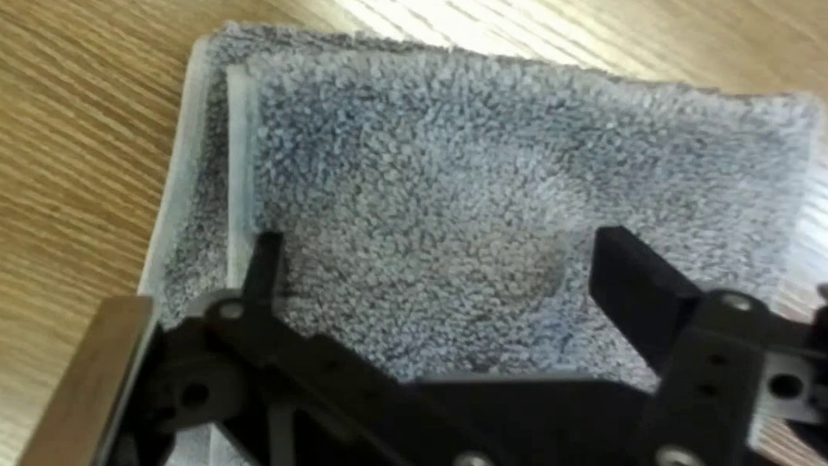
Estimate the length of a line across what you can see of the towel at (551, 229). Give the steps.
True size: about 19.9 cm
Endpoints: (168, 179), (787, 261)
Apparent size = sqrt((787 - 168)^2 + (261 - 179)^2) = 624 px
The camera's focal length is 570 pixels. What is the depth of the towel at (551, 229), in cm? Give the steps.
Distance from the camera = focal length * true size / apparent size = 570 * 19.9 / 624 = 18.2 cm
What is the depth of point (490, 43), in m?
0.18
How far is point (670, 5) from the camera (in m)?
0.18
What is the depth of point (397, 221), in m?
0.17
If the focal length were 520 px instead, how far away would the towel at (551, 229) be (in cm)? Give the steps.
Distance from the camera = focal length * true size / apparent size = 520 * 19.9 / 624 = 16.6 cm
